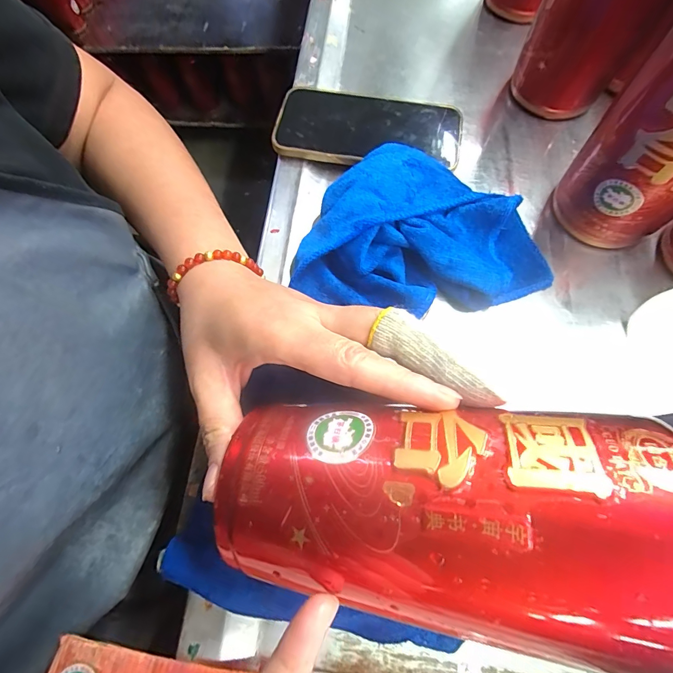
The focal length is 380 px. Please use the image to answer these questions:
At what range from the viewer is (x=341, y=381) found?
168 mm

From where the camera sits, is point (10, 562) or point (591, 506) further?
point (10, 562)

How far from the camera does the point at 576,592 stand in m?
0.113

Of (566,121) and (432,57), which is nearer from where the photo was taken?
(566,121)

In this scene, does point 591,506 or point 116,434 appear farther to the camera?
point 116,434

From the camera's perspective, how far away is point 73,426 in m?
0.183

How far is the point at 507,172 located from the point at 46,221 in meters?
0.333

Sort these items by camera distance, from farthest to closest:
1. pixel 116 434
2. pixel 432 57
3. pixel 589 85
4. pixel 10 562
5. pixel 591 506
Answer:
pixel 432 57, pixel 589 85, pixel 116 434, pixel 10 562, pixel 591 506

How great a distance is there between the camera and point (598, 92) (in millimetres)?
318

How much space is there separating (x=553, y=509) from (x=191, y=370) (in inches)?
6.41

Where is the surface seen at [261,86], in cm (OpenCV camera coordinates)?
(-20.3, -67.3, 99.3)

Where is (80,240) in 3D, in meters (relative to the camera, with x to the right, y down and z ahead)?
(-0.138, -0.052, 0.199)

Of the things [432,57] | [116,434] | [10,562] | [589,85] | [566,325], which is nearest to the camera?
[10,562]

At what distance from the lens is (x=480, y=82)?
357 mm

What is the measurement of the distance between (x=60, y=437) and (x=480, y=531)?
0.185 metres

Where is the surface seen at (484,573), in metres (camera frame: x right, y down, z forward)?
(0.045, 0.073, 0.121)

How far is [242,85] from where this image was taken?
1.004 metres

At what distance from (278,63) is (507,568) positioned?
1.113 meters

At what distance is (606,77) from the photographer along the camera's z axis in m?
0.304

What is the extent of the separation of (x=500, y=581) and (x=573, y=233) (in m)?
0.270

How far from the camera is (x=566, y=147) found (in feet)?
1.095

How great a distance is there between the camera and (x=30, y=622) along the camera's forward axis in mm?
230

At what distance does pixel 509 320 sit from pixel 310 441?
0.655 feet
